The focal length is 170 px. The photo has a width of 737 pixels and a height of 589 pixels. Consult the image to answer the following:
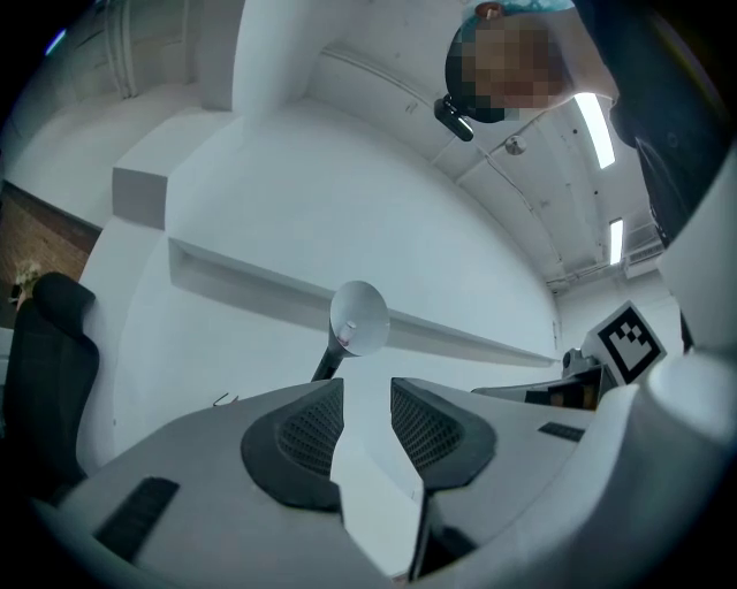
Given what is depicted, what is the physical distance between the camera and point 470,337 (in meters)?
1.143

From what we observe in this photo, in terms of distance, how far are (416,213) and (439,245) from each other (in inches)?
10.65

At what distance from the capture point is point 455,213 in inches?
54.23

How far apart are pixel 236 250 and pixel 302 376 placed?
23.15 inches

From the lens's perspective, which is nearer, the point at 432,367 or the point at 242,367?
the point at 242,367

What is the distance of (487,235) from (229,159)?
7.293 ft

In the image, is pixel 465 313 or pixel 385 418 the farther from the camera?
pixel 465 313

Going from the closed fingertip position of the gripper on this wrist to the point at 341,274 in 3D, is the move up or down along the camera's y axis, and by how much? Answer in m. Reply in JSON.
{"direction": "up", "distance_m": 0.137}

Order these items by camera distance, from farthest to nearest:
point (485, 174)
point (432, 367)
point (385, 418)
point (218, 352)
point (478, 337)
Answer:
point (485, 174)
point (478, 337)
point (432, 367)
point (385, 418)
point (218, 352)

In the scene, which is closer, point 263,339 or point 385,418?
point 263,339

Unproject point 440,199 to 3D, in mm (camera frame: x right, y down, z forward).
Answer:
(598, -811, 1324)

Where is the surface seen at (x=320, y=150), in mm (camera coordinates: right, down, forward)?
(-310, -897, 876)

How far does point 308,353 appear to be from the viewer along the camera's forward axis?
729 mm

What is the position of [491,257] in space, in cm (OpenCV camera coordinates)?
(119.4, -36.6, 150.3)

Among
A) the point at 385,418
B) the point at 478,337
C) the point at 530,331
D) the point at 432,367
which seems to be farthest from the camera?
the point at 530,331

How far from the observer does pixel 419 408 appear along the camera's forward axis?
0.086 m

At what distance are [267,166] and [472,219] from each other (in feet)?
5.829

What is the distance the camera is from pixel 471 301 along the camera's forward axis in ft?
3.722

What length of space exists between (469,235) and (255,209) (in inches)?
62.13

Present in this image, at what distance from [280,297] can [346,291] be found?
52.7 cm

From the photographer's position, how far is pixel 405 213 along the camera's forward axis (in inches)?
41.13

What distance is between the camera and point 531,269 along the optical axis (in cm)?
226.6

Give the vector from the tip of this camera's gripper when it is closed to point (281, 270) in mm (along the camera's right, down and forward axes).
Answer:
(-350, -142, 511)

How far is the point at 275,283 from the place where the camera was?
737 mm

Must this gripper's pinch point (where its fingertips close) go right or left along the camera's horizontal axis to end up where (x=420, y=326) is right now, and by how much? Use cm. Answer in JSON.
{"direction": "right", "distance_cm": 30.3}

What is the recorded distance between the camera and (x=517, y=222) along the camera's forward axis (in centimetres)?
182.4

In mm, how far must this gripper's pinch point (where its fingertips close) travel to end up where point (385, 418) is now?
915
